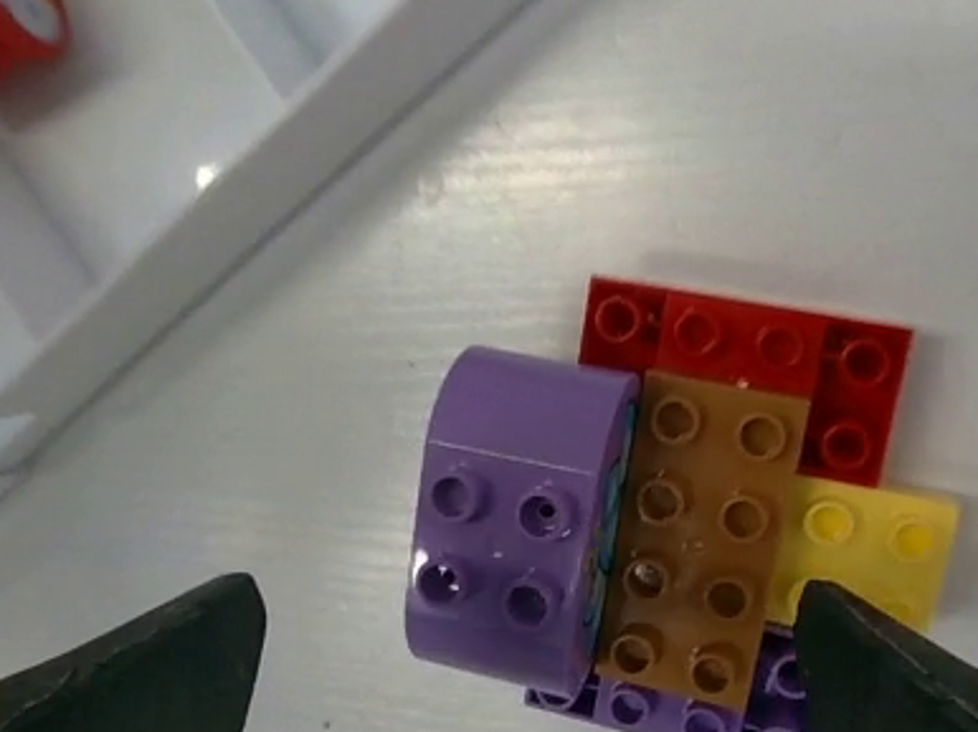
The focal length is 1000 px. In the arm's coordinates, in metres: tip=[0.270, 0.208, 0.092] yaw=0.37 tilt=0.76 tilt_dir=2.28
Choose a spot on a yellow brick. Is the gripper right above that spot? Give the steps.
Yellow brick: at (880, 543)
Spot straight below the gripper: (575, 564)
Offset right in the picture ≈ 0.050 m
Offset up in the picture ≈ -0.001 m
Picture right, in the arm's axes = (cos(yaw), sin(yaw)) = (cos(0.37), sin(0.37)) = (0.932, 0.362)
Picture up, in the arm's axes = (-sin(yaw), cos(yaw)) = (-0.362, 0.932)
Move = offset right · picture right + offset up · picture up = 0.050 · (0.932, 0.362) + (-0.001) · (-0.362, 0.932) = (0.047, 0.017) m
Target = tip + move = (0.270, 0.208) + (0.047, 0.017) = (0.317, 0.225) m
Length of the move = √(0.047² + 0.017²) = 0.050 m
Lined up (within 0.02 m)? 0.050 ≥ 0.02, so no
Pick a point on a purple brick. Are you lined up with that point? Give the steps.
Purple brick: at (525, 454)
Spot straight below the gripper: (575, 564)
Offset right in the picture ≈ -0.009 m
Offset up in the picture ≈ 0.020 m
Picture right, in the arm's axes = (cos(yaw), sin(yaw)) = (cos(0.37), sin(0.37)) = (0.932, 0.362)
Picture up, in the arm's axes = (-sin(yaw), cos(yaw)) = (-0.362, 0.932)
Move = offset right · picture right + offset up · picture up = -0.009 · (0.932, 0.362) + 0.020 · (-0.362, 0.932) = (-0.016, 0.015) m
Target = tip + move = (0.270, 0.208) + (-0.016, 0.015) = (0.254, 0.223) m
Length of the move = √((-0.016)² + 0.015²) = 0.022 m
Lined up (within 0.02 m)? 0.022 ≥ 0.02, so no
